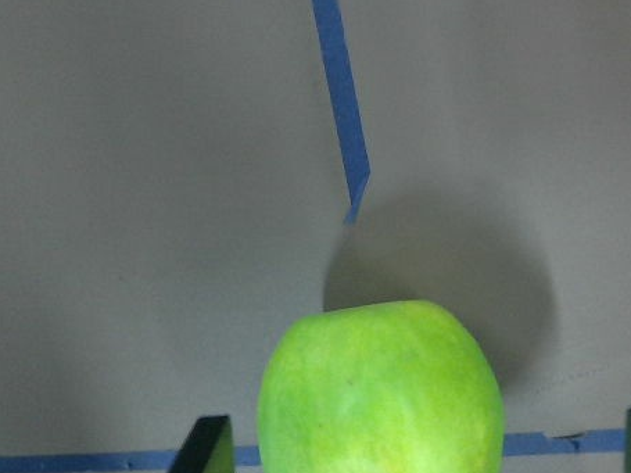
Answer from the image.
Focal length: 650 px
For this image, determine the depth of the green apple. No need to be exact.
8 inches

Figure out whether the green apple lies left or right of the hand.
Left

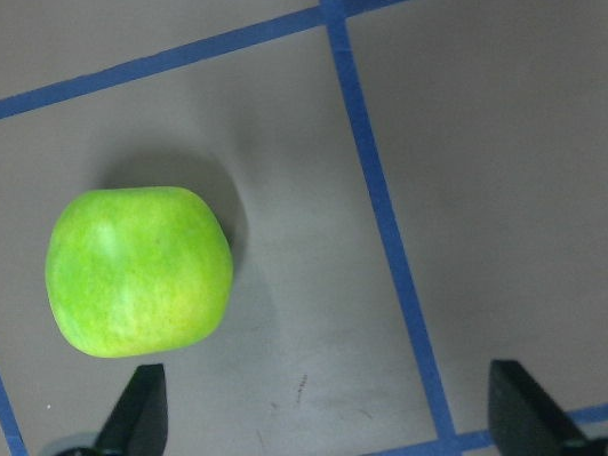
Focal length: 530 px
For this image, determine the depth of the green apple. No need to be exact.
8 inches

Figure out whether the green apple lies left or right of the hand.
Left

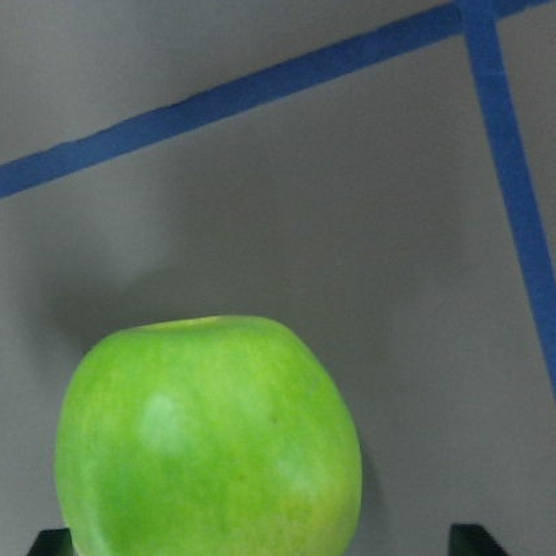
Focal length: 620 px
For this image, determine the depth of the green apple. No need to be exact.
5 inches

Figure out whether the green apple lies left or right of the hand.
Left

